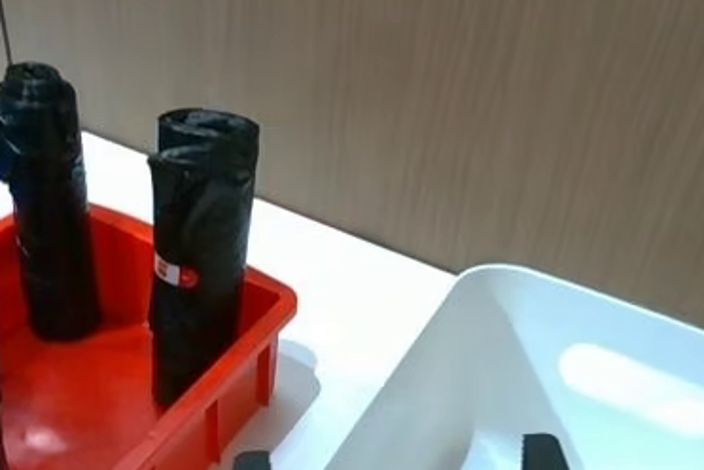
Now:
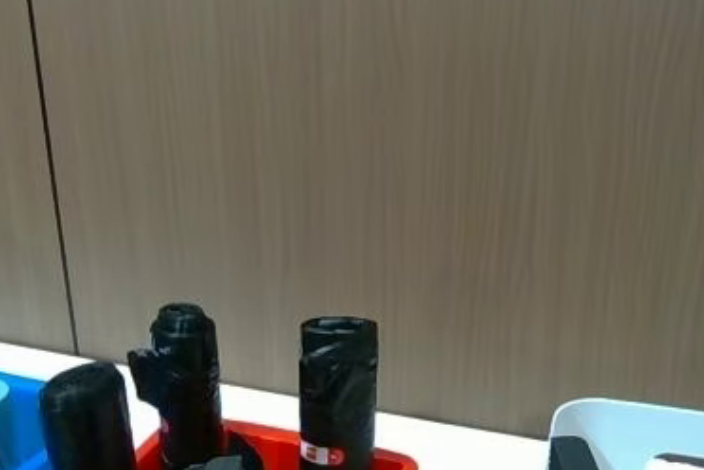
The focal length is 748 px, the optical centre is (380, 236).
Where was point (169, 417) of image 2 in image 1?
[18, 196]
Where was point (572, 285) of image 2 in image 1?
[552, 115]
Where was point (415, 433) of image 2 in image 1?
[349, 249]
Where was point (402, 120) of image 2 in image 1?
out of view
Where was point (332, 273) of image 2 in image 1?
[279, 52]
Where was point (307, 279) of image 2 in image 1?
[251, 54]
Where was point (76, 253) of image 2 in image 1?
out of view
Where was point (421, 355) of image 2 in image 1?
[369, 165]
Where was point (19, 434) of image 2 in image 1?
out of view
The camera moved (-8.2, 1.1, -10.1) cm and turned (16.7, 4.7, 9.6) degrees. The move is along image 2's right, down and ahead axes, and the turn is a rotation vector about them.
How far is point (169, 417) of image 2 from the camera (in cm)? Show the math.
In image 1: (18, 196)
Lens distortion: small
Without the rotation = (18, 196) rotated by (-16.7, -4.7, -9.6) degrees = (-61, 493)
Disparity in x = -61 − 169 = -230 px
Pixels from centre = -61 − 380 = -441 px
Depth = (focal length × move right − pixels from centre × move ahead) / disparity = (748 × (-8.2) − (-441) × (-10.1)) / (-230) = (-6133.6 − 4454.1) / (-230) = -10587.7 / (-230) = 46.0 cm
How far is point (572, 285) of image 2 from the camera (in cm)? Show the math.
In image 1: (552, 115)
Lens distortion: small
Without the rotation = (552, 115) rotated by (-16.7, -4.7, -9.6) degrees = (483, 313)
Disparity in x = 483 − 572 = -89 px
Pixels from centre = 483 − 380 = 103 px
Depth = (focal length × move right − pixels from centre × move ahead) / disparity = (748 × (-8.2) − 103 × (-10.1)) / (-89) = (-6133.6 − (-1040.3)) / (-89) = -5093.3 / (-89) = 57.2 cm
